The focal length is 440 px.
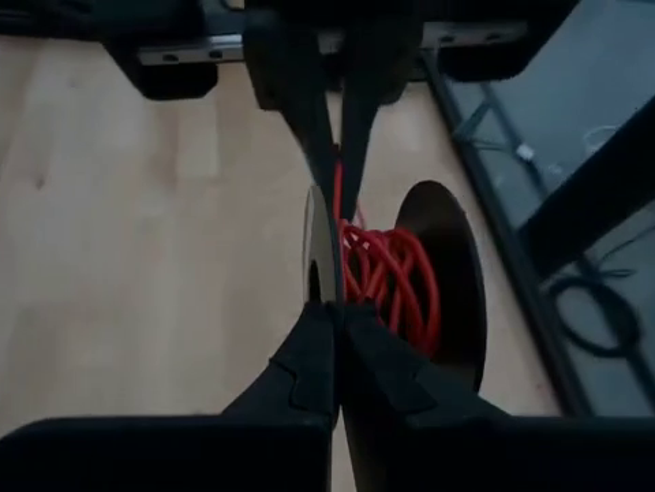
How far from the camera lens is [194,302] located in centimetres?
39.2

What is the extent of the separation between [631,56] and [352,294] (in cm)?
333.6

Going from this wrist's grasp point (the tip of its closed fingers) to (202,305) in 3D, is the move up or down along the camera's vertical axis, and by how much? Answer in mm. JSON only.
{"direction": "down", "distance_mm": 35}

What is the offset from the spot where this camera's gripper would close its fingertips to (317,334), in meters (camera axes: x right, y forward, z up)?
(-0.004, -0.025, 0.003)

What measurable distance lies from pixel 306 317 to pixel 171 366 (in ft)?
1.000

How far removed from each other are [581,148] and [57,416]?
7.726 ft

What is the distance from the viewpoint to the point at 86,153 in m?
0.450

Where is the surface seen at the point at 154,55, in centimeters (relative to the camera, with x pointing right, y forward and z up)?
(-7.4, 18.3, 8.1)

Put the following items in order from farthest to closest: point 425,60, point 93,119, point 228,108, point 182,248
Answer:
point 425,60 → point 228,108 → point 93,119 → point 182,248

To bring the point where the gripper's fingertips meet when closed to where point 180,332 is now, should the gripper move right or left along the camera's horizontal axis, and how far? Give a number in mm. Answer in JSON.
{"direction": "left", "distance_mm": 129}

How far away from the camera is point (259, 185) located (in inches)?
18.99

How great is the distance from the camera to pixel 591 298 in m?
1.636

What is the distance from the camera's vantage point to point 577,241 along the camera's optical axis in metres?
1.086

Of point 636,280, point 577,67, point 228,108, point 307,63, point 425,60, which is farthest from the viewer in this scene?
point 577,67

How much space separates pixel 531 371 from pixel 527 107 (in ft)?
6.882

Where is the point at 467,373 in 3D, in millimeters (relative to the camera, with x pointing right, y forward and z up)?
(34, 113, -32)

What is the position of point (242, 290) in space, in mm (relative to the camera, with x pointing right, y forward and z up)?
(-81, 410, -42)

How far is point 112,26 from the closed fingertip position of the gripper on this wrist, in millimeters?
142

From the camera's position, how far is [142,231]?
0.418 m

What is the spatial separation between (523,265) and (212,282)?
32.3 centimetres

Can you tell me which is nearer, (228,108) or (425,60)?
(228,108)

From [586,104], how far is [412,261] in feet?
8.753

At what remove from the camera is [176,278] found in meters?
0.401

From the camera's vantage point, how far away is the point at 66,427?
0.108 feet

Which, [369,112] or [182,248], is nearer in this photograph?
[369,112]

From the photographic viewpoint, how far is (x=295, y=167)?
1.666ft
